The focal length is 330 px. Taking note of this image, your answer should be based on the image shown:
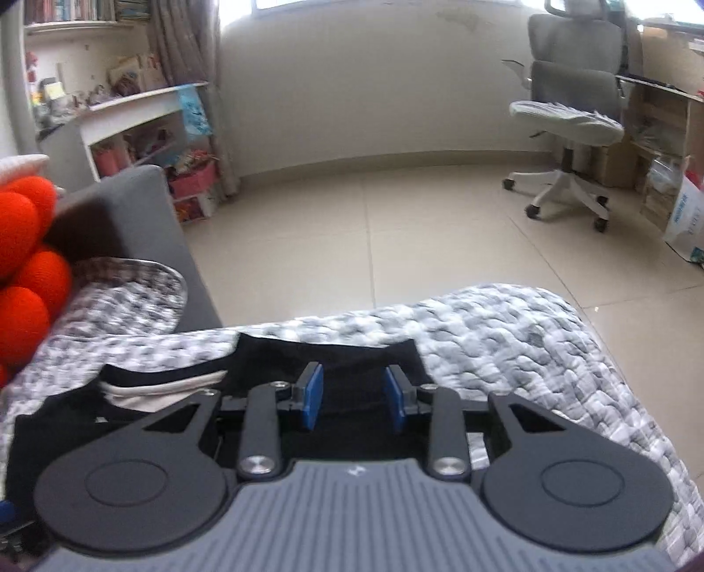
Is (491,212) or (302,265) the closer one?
(302,265)

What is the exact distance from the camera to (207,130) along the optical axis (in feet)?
4.427

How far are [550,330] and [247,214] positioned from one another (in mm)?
1557

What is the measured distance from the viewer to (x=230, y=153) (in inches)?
66.57

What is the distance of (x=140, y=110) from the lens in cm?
92.4

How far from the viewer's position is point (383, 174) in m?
1.745

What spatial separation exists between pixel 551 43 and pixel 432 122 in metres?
0.859

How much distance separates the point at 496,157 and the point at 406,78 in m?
0.727

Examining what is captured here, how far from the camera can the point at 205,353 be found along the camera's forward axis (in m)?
0.270

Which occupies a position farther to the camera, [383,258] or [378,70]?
[378,70]

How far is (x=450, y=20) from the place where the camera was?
1275 mm

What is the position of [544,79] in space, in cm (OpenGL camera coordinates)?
(89.0, 98.8, -108.8)

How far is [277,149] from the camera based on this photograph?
1.742m

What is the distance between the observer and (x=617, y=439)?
5.76 inches

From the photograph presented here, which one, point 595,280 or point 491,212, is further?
point 491,212

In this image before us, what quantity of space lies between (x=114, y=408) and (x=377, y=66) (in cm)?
185.8

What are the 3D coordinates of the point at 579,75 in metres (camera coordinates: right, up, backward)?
(1.027, 0.985, -0.971)

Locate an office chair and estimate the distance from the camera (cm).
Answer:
(568,119), 87.3 cm
